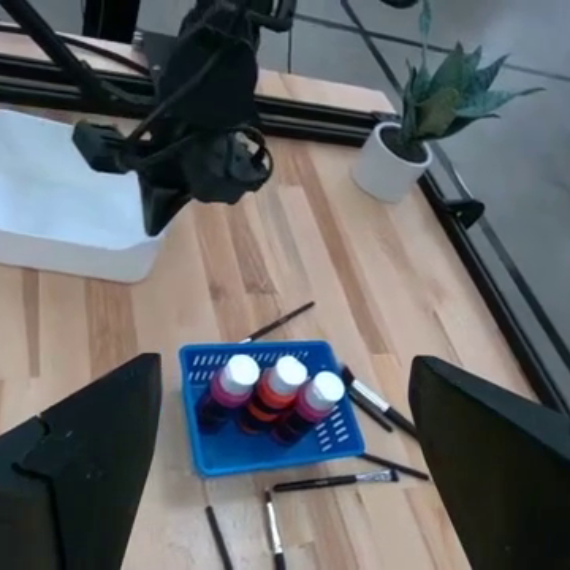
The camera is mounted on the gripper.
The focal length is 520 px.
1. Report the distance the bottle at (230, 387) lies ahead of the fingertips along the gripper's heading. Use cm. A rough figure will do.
Approx. 26 centimeters.
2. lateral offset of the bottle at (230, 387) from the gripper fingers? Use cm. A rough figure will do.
Probably 2 centimeters to the left.
